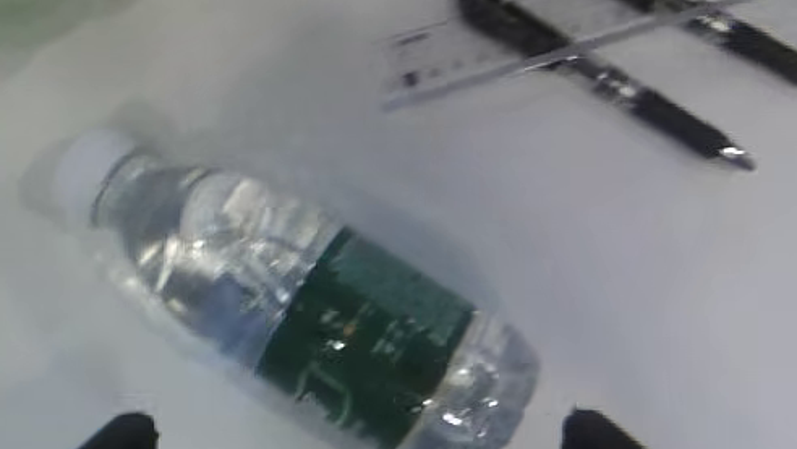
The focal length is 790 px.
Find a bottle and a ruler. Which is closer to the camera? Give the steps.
Bottle: pixel (410, 378), depth ≈ 24.9 cm
Ruler: pixel (438, 59), depth ≈ 32.1 cm
Depths: 24.9 < 32.1
Closer: bottle
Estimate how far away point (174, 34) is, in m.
0.322
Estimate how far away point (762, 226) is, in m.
0.321
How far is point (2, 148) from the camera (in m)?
0.311
